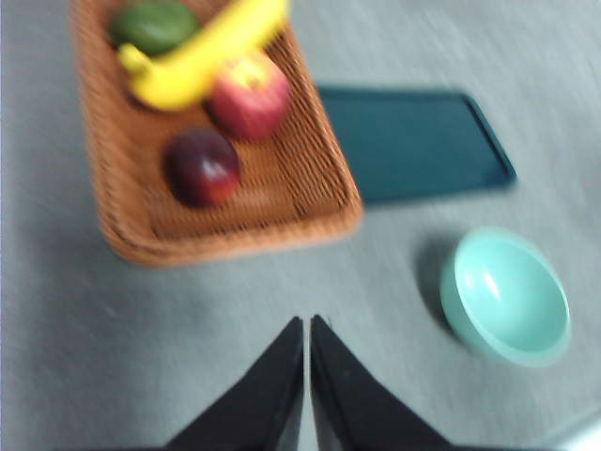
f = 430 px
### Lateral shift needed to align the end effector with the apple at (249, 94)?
left by 50 millimetres

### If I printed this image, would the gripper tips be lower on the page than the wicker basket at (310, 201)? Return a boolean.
true

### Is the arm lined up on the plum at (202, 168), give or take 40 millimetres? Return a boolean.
false

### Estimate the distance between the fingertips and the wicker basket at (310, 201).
266 millimetres

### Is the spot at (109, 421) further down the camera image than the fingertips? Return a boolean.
true

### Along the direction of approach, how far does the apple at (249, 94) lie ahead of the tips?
266 millimetres

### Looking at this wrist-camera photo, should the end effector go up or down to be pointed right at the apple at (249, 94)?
up

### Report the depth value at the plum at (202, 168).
316 millimetres

